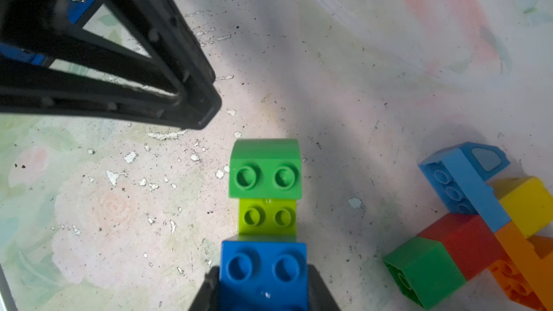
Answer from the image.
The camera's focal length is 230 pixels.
Q1. Where does the blue brick at pixel [264, 269] sit relative to the end effector, in its frame, along all three axes in inches?
A1. Right 0.1 inches, up 0.6 inches, back 0.3 inches.

Q2. If we only count the gripper's forward direction, how far is the green brick at pixel [427, 275] from the fingertips in inches?
A2. 2.2 inches.

Q3. Side of the green brick at pixel [427, 275] with respect to the end effector: left or right?
A3. Right.

Q4. How far does the TCP still need to travel forward to reach the level of the yellow brick at pixel [526, 200] in inches?
A4. 3.5 inches.

Q5. How should I move, left or right, to get my gripper in line with the yellow brick at pixel [526, 200]?
A5. Right.

